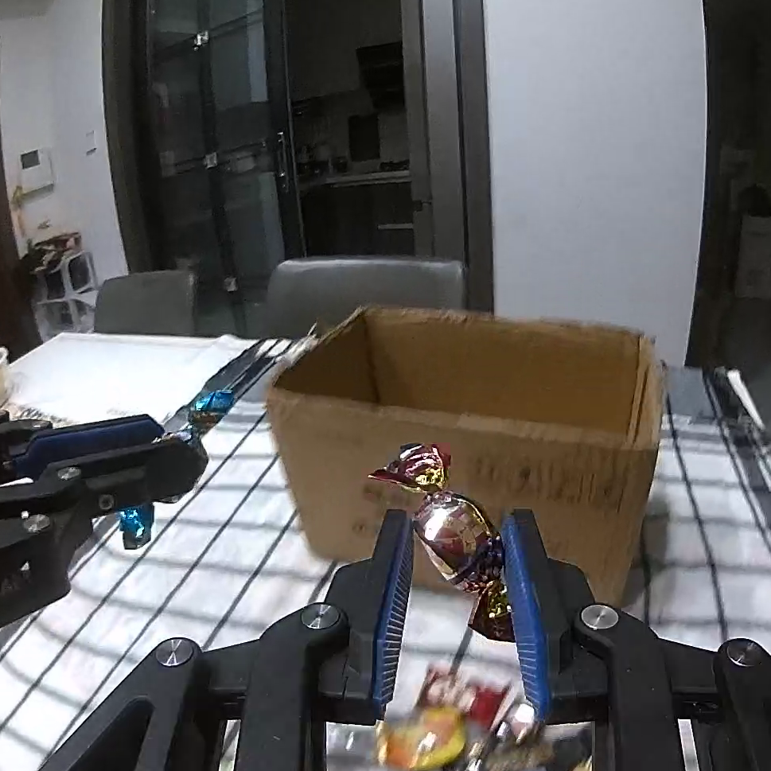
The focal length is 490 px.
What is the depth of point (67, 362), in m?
0.772
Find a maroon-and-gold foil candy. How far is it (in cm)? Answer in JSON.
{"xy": [457, 531], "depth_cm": 12.1}
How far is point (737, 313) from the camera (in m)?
2.758
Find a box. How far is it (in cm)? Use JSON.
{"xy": [531, 399], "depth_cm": 39.4}
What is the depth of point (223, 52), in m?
1.307
